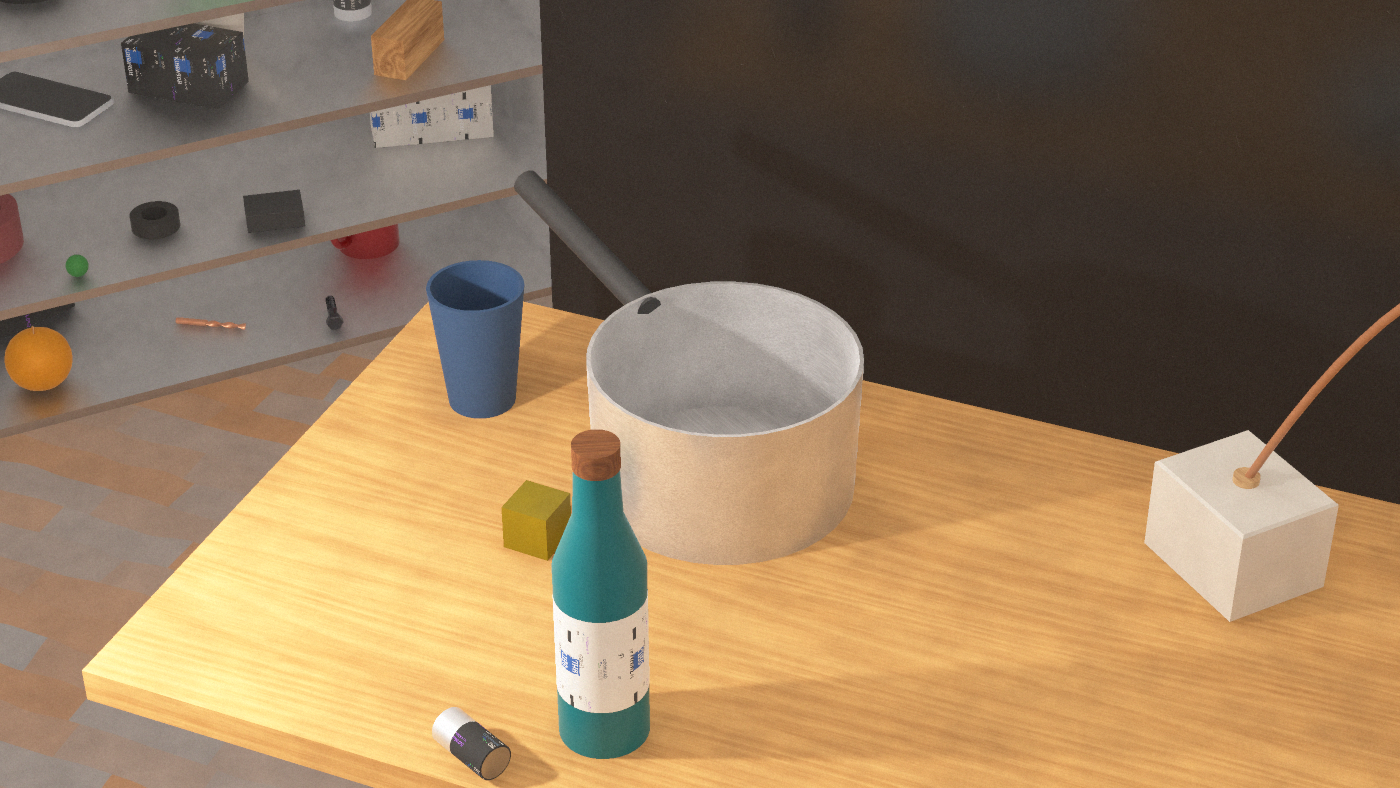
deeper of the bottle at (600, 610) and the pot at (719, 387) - The pot.
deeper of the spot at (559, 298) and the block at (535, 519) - The spot at (559, 298).
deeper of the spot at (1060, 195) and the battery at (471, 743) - The spot at (1060, 195).
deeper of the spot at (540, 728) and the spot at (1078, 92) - The spot at (1078, 92).
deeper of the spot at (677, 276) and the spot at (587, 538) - The spot at (677, 276).
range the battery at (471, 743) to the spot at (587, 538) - 0.6 feet.
